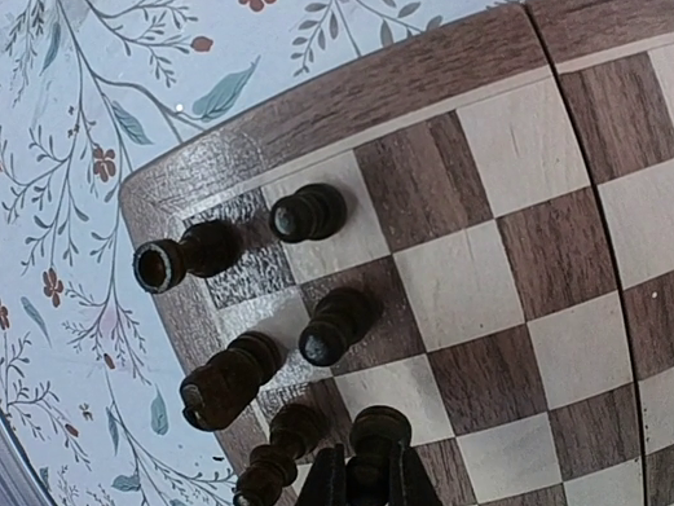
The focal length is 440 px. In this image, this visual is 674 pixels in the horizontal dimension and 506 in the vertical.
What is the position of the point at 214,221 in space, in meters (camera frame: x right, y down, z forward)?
(-0.037, -0.009, 0.130)

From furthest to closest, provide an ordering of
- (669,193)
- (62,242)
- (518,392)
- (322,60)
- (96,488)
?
(96,488) → (62,242) → (322,60) → (518,392) → (669,193)

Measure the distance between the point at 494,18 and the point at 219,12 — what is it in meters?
0.101

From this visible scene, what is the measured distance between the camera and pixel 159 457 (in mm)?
193

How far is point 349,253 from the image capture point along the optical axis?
12.3 centimetres

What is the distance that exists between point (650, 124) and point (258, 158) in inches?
4.39

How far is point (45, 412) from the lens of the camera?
0.703ft

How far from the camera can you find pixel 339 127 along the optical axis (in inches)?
4.60

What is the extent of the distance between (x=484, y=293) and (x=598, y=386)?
1.86 inches

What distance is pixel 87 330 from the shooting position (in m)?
0.189

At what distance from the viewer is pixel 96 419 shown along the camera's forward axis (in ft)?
0.659

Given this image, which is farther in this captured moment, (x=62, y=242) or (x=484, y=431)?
(x=62, y=242)

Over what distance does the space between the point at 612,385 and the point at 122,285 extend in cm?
19.0

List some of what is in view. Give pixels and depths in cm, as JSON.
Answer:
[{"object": "dark pawn", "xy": [375, 438], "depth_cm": 9.6}]

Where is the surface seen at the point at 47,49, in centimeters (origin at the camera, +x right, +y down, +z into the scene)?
(-14.4, -9.7, 16.9)

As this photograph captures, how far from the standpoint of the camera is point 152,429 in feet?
0.624

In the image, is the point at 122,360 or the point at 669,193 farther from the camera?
the point at 122,360

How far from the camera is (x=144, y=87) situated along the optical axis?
15.8cm
